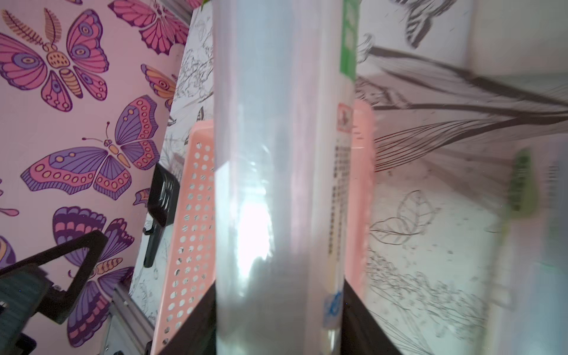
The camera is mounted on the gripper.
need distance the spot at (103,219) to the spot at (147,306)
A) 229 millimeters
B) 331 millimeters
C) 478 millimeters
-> A
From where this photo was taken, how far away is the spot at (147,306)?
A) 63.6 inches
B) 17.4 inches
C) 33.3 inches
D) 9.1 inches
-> B
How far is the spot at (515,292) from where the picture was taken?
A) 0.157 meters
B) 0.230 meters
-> A
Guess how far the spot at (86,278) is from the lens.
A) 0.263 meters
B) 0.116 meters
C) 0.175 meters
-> C
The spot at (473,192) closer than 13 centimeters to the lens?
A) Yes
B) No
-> B
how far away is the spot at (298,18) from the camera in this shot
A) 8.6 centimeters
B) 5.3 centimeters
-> B
